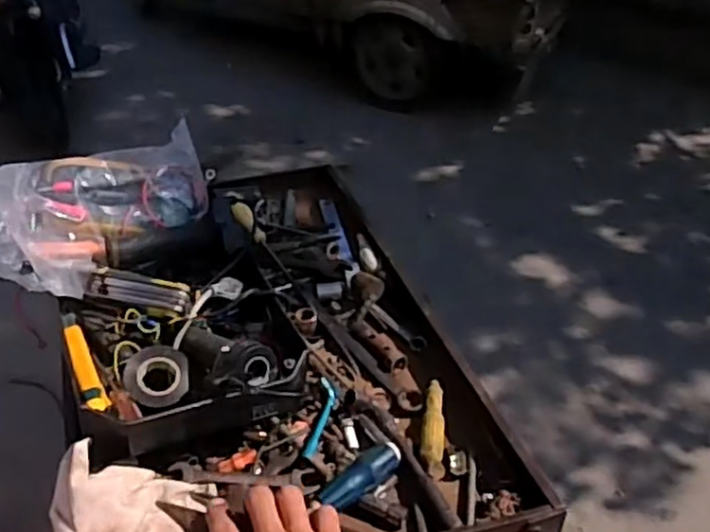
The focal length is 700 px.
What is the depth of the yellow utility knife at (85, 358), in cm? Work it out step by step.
Opposite edges: (62, 316), (101, 411)
Actual size across the line of sight ~ 9.6 cm
Size in pixels = sqrt((101 - 62)**2 + (411 - 316)**2) = 103 px
Distance = focal length * actual size / size in pixels = 700 * 9.6 / 103 = 65.2 cm
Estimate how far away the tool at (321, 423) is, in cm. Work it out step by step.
Opposite edges: (328, 379), (308, 459)
Actual size across the line of sight ~ 8.1 cm
Size in pixels = sqrt((328 - 308)**2 + (459 - 379)**2) = 82 px
Distance = focal length * actual size / size in pixels = 700 * 8.1 / 82 = 69.1 cm
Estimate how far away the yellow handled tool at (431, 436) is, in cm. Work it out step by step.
Opposite edges: (435, 379), (434, 480)
Actual size across the line of sight ~ 10.0 cm
Size in pixels = sqrt((435 - 434)**2 + (480 - 379)**2) = 101 px
Distance = focal length * actual size / size in pixels = 700 * 10.0 / 101 = 69.3 cm
